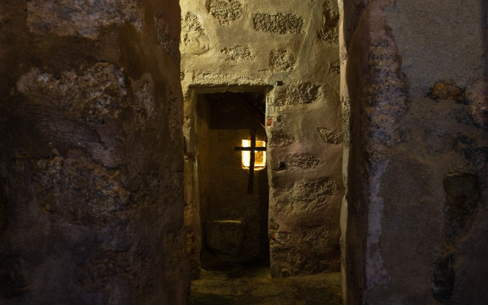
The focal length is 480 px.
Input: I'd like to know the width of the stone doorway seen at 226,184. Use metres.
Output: 0.853 metres
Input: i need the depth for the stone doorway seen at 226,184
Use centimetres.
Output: 515.3 centimetres
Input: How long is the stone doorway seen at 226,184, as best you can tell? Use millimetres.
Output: 1820 millimetres
